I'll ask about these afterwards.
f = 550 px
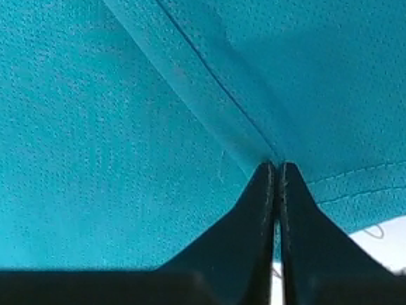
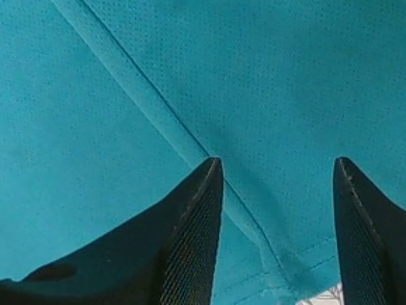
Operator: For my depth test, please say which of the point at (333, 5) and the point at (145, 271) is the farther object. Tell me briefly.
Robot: The point at (333, 5), by depth.
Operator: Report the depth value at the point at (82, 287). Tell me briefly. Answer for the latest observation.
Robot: That's 6.9 cm.
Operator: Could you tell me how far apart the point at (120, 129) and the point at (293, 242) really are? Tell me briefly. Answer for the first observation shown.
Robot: Roughly 8.5 cm in a straight line.
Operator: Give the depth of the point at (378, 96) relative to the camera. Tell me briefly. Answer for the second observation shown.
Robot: Estimated at 18.1 cm.
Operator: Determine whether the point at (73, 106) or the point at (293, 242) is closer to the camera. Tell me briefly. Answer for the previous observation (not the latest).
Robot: That's the point at (293, 242).
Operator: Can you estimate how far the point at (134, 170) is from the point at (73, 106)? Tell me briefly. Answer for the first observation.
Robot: Looks like 2.6 cm.
